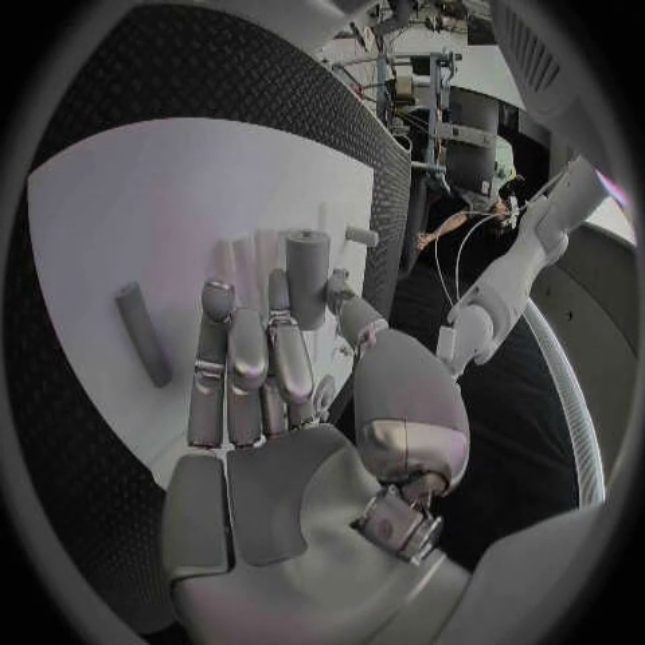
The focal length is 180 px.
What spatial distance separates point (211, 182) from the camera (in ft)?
0.30

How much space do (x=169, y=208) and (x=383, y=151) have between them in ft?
1.23

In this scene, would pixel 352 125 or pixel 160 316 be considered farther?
pixel 352 125

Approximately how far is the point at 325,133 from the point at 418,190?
4.246ft

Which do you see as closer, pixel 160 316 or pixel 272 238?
pixel 160 316

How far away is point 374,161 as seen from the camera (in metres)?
0.27

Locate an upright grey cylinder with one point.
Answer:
(305, 276)

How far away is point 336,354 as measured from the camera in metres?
0.34

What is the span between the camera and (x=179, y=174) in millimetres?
73

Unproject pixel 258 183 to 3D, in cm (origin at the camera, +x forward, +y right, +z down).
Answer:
(11.8, -4.4, -8.4)

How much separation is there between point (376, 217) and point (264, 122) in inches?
11.23

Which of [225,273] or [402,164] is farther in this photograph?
[402,164]

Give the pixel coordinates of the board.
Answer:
(121, 202)

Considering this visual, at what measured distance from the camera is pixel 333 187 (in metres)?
0.19

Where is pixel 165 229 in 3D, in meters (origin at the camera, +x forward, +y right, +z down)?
(0.077, -0.087, -0.043)

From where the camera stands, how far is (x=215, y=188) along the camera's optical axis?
0.308ft

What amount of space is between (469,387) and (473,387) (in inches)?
1.50

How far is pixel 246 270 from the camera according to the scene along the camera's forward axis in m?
0.12

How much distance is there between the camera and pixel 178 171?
0.234 feet
